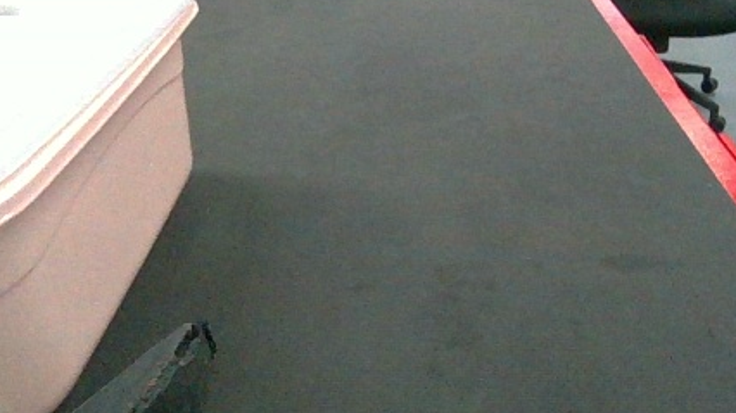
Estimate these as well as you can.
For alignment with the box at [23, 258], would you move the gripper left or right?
Left.

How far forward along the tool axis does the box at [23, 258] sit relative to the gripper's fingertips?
6.2 inches.

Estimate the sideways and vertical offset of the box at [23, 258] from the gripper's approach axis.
Left 7.1 inches; down 4.0 inches.

